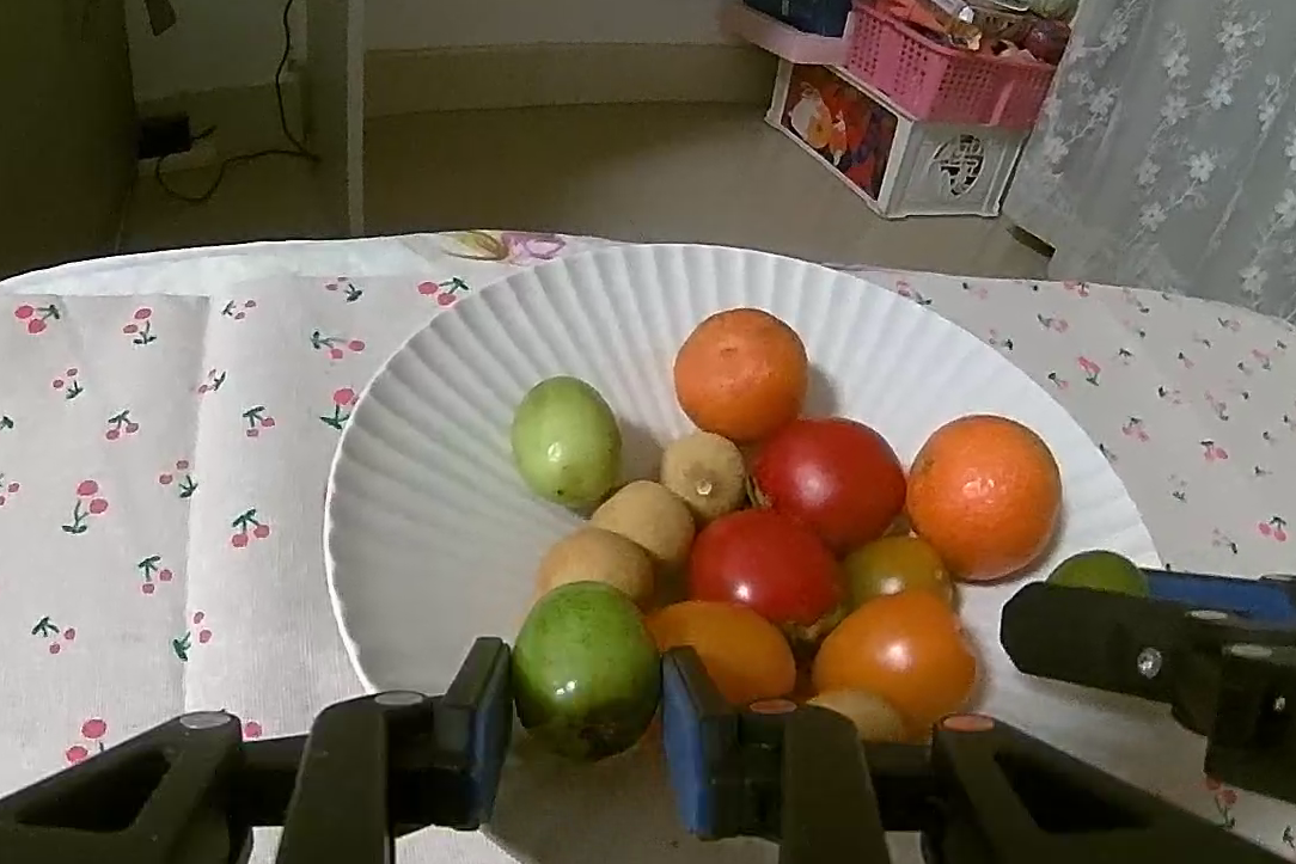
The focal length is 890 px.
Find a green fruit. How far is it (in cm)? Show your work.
Position in the image: (587, 679)
Opposite edges: (586, 582), (586, 760)
Span in the image = 760 − 582 = 178 px
Physical span ≈ 3.1 cm
Depth = focal length × physical span / span in the image = 890 × 3.1 / 178 = 15.5 cm
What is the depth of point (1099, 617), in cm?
13.8
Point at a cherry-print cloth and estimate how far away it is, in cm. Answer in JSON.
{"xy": [2, 528], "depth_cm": 21.6}
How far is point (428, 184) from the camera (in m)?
1.040
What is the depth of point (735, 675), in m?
0.170
